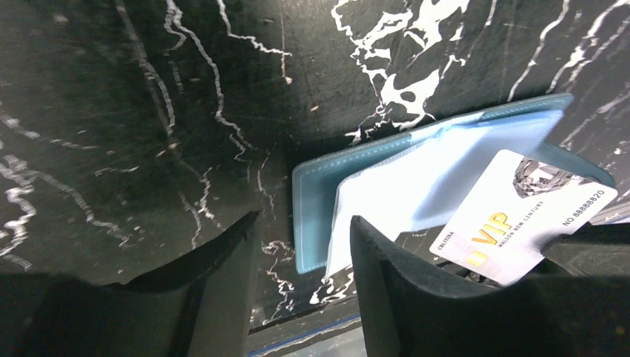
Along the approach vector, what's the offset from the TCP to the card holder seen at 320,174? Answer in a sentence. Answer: The forward offset of the card holder seen at 320,174 from the gripper's fingertips along the gripper's axis is 0.015 m.
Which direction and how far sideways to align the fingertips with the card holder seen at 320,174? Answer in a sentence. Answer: The lateral move that lines the hand up with the card holder seen at 320,174 is 0.008 m to the right.
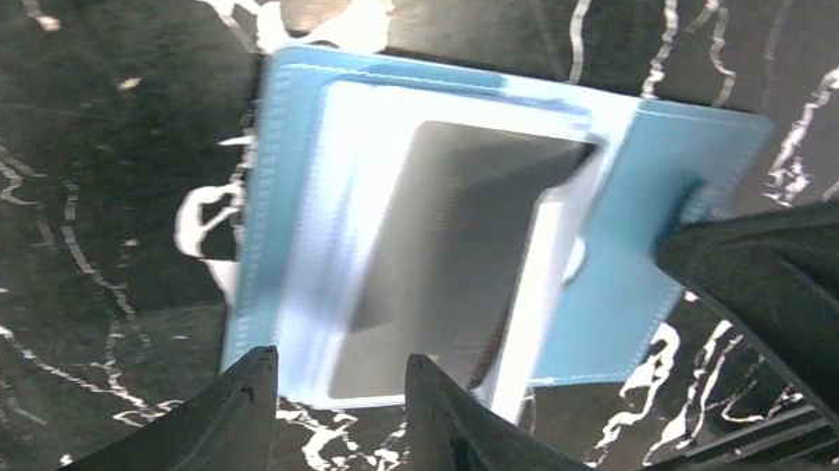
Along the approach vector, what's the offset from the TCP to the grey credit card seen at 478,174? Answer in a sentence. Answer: The forward offset of the grey credit card from the gripper's fingertips along the gripper's axis is 0.042 m.
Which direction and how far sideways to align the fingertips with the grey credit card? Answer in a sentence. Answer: The lateral move that lines the hand up with the grey credit card is 0.037 m to the right.
